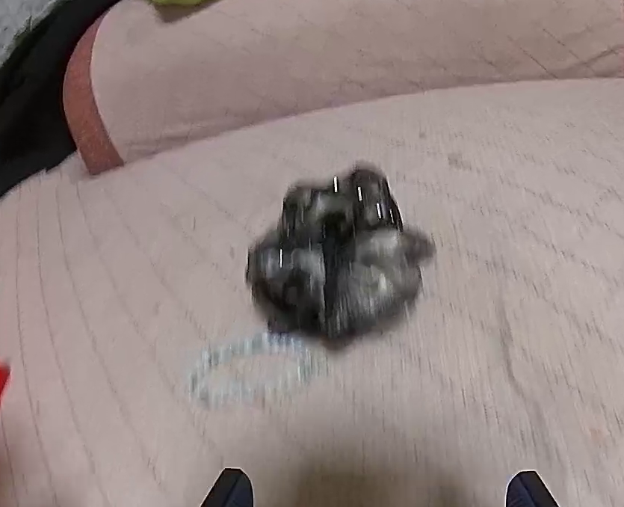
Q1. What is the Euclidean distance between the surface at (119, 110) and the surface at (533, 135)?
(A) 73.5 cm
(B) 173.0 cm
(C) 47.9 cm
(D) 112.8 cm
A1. C

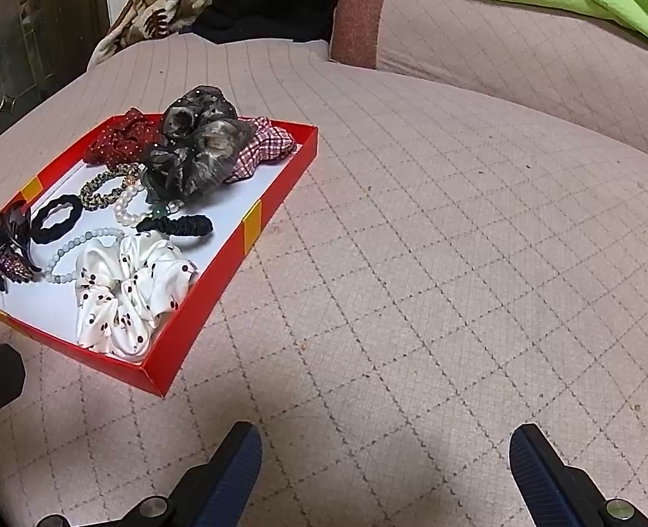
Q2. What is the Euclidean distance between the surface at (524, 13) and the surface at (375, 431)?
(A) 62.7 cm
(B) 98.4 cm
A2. A

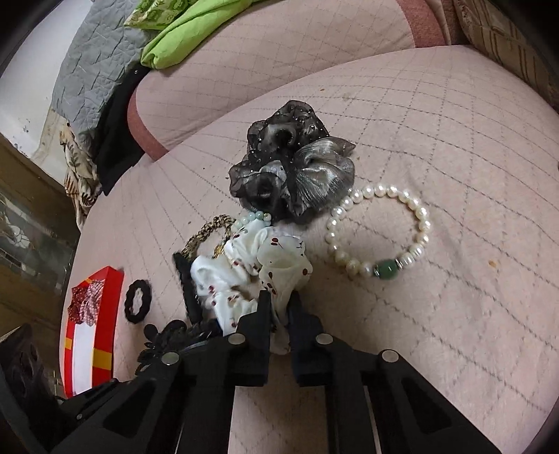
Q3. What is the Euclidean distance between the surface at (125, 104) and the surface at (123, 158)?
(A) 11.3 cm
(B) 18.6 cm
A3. B

